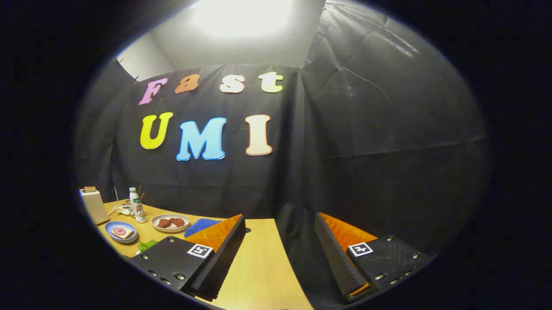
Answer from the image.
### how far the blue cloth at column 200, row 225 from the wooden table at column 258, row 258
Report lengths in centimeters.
about 26.2 cm

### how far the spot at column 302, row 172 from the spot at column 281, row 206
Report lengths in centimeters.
about 28.8 cm

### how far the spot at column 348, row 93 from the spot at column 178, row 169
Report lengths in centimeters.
about 109.9 cm

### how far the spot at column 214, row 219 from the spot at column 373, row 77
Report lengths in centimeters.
about 109.2 cm

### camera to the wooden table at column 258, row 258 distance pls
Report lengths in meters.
about 0.316 m

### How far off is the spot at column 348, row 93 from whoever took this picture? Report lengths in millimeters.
about 558 mm

